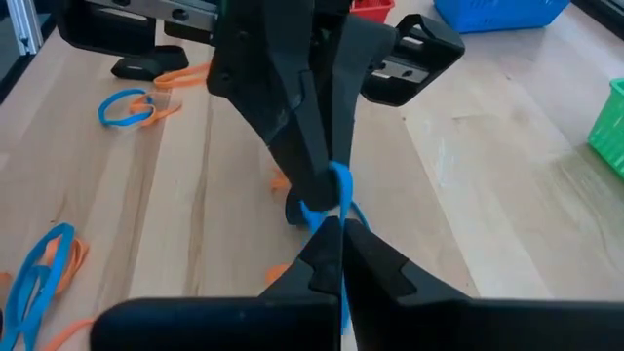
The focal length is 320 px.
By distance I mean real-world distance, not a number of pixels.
distance from the spot at pixel (168, 234) to the spot at pixel (152, 79) is roughly 8 inches
Looking at the spot at pixel (193, 28) and the spot at pixel (377, 123), the one further back is the spot at pixel (377, 123).
The spot at pixel (271, 131) appears at a camera distance of 5 inches.
The z-distance from the camera to the spot at pixel (72, 256) is 9 inches.
